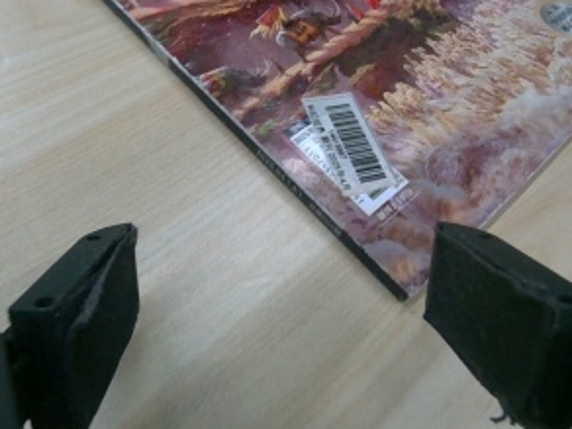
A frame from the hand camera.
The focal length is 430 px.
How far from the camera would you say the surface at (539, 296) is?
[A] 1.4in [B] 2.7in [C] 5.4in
[B] 2.7in
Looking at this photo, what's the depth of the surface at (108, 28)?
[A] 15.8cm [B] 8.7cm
[A] 15.8cm
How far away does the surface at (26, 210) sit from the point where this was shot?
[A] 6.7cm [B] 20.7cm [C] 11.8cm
[C] 11.8cm
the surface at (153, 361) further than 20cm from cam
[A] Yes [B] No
[B] No
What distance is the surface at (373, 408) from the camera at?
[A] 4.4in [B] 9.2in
[A] 4.4in
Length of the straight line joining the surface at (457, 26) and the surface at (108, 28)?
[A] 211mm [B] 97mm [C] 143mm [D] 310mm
[C] 143mm
